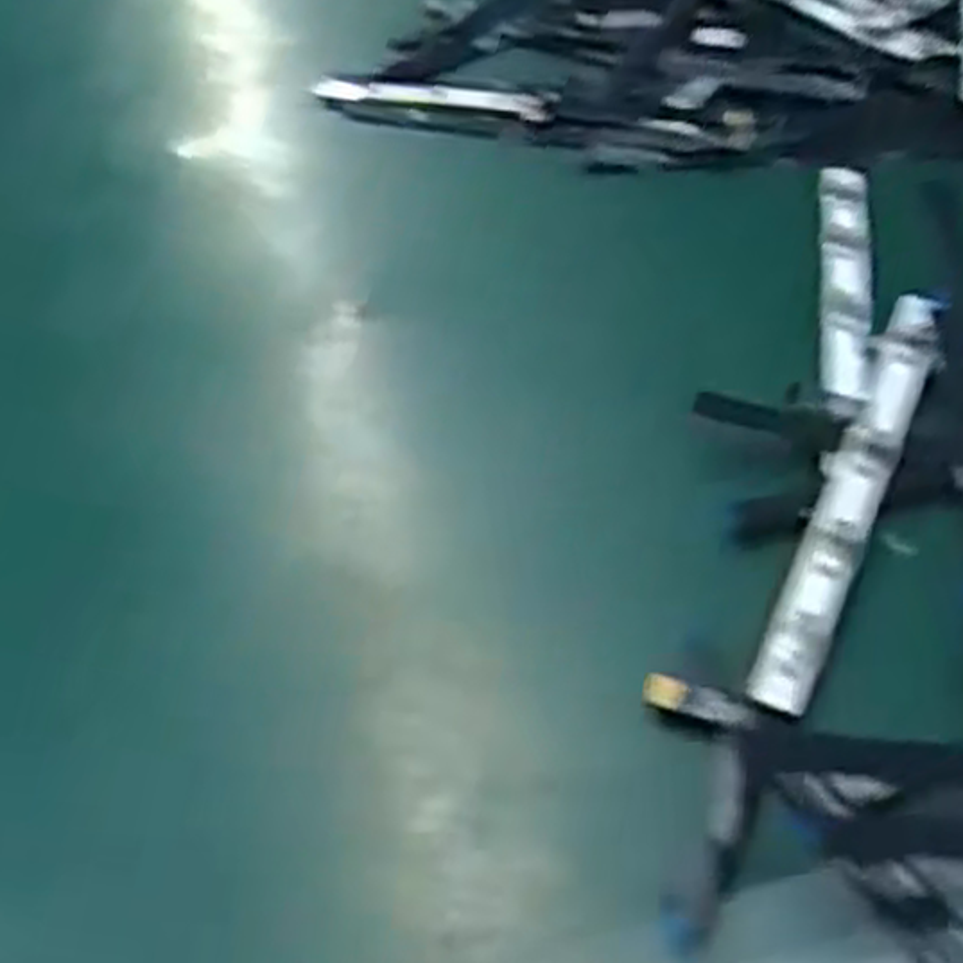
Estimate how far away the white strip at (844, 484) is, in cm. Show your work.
Opposite edges: (923, 296), (770, 712)
Physical size ≈ 4.5 cm
Size in pixels = √((923 − 770)² + (712 − 296)²) = 443 px
Focal length ≈ 1420 px
Depth = focal length × physical size ÷ size in pixels = 1420 × 4.5 ÷ 443 = 14.4 cm
